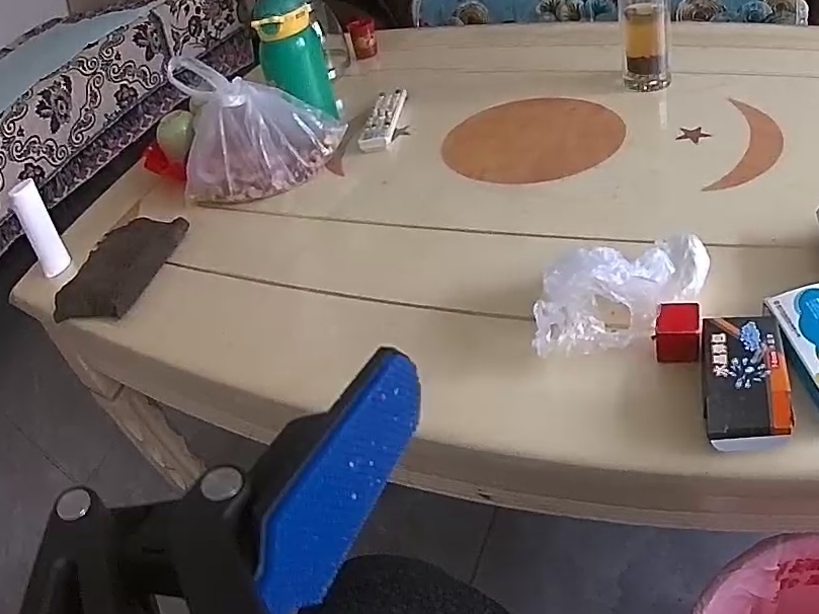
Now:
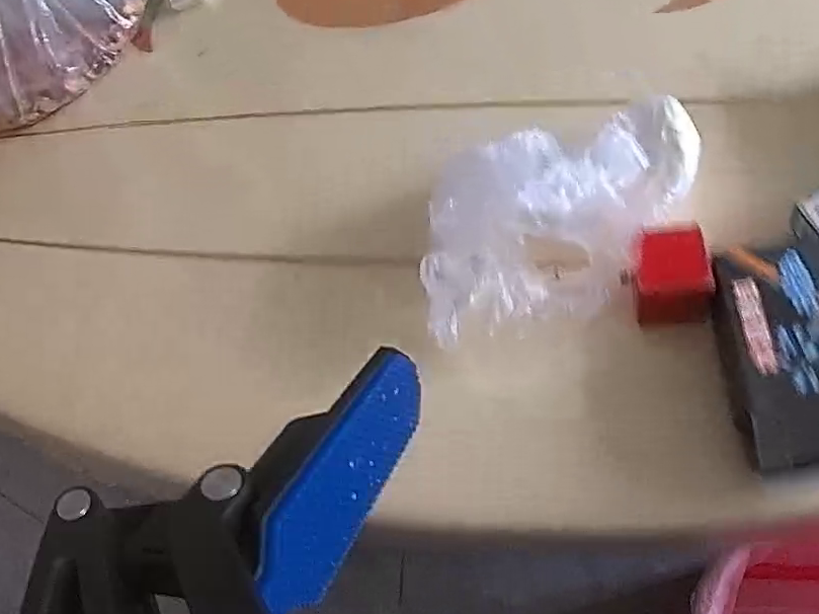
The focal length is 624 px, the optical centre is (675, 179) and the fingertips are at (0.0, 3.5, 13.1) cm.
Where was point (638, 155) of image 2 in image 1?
[669, 265]
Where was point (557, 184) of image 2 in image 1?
[616, 270]
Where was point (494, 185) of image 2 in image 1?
[580, 266]
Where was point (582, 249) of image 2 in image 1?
[627, 309]
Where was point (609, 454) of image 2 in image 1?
[625, 423]
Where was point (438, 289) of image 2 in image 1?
[543, 319]
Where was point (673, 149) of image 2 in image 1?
[690, 263]
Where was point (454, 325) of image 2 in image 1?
[547, 340]
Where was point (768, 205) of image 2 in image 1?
[749, 300]
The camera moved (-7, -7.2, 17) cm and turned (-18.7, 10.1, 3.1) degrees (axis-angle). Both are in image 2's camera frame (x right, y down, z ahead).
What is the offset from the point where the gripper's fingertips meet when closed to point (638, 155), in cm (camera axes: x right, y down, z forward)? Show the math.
Match in image 1: (669, 265)
Lens distortion: small
Corrected for the turn = (669, 265) rotated by (18.7, -10.1, -3.1) degrees = (555, 62)
Parallax in y = 62 − 155 = -93 px
Pixels from centre = 62 − 179 = -117 px
Depth = (focal length × move down − pixels from centre × move ahead) ÷ parallax = (624 × (-7.2) − (-117) × 17) ÷ (-93) = (-4492.8 − (-1989)) ÷ (-93) = -2503.8 ÷ (-93) = 26.9 cm
Right of the camera = (x − centre x) × depth ÷ focal length = (638 − 675) × 26.9 ÷ 624 = -1.6 cm
Down from the camera = (y − centre y) × depth ÷ focal length = (155 − 179) × 26.9 ÷ 624 = -1.0 cm
Offset = (right, down, depth) − fingertips = (-1.6, -1.0, 26.9) − (0.0, 3.5, 13.1) = (-1.6, -4.5, 13.8) cm
Between the fingers? no
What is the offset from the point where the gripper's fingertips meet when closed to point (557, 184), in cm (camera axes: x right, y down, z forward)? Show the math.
Match in image 1: (616, 270)
Lens distortion: small
Corrected for the turn = (616, 270) rotated by (18.7, -10.1, -3.1) degrees = (500, 70)
Parallax in y = 70 − 184 = -114 px
Pixels from centre = 70 − 179 = -109 px
Depth = (focal length × move down − pixels from centre × move ahead) ÷ parallax = (624 × (-7.2) − (-109) × 17) ÷ (-114) = (-4492.8 − (-1853)) ÷ (-114) = -2639.8 ÷ (-114) = 23.2 cm
Right of the camera = (x − centre x) × depth ÷ focal length = (557 − 675) × 23.2 ÷ 624 = -4.4 cm
Down from the camera = (y − centre y) × depth ÷ focal length = (184 − 179) × 23.2 ÷ 624 = 0.2 cm
Offset = (right, down, depth) − fingertips = (-4.4, 0.2, 23.2) − (0.0, 3.5, 13.1) = (-4.4, -3.3, 10.1) cm
Between the fingers? no
